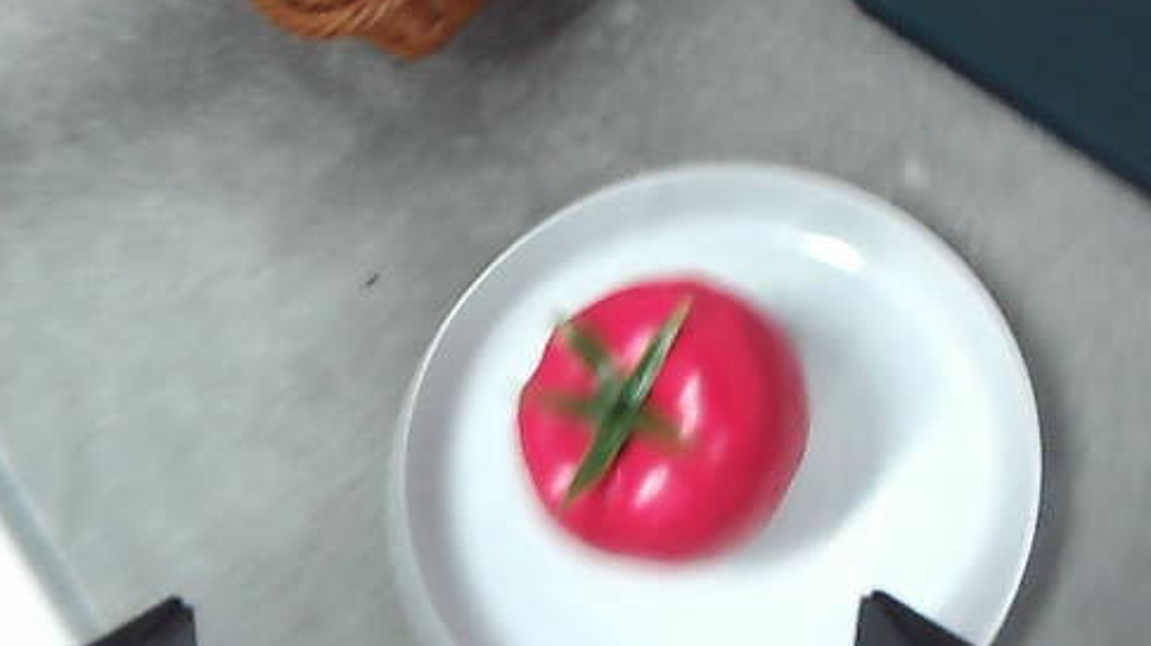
Operator: How far should the jaws open to grab the tomato? A rough figure will do.
Robot: My estimate is 7 cm.
